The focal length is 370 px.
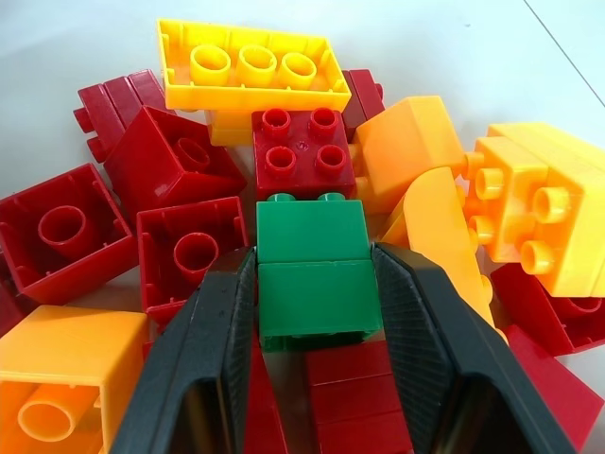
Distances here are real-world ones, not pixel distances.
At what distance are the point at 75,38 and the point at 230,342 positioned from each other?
159 mm

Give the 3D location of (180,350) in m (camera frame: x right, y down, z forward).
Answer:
(-0.019, 0.020, 0.060)

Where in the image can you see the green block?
[312,270]

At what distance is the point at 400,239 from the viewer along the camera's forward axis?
0.373ft

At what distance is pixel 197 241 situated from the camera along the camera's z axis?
0.107 metres

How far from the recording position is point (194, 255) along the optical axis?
10.9 cm

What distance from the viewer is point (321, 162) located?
114 mm

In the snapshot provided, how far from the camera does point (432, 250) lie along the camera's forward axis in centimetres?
10.3

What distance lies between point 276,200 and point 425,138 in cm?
5.0

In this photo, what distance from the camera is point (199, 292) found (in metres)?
0.073

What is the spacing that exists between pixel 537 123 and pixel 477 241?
0.049m

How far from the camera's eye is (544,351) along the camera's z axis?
0.106 metres

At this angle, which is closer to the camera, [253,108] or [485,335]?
[485,335]

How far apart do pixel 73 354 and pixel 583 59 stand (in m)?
0.264

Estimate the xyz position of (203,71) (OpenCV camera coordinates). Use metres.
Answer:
(-0.026, -0.044, 0.105)

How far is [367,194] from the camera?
5.05 inches

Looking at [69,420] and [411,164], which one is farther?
[411,164]
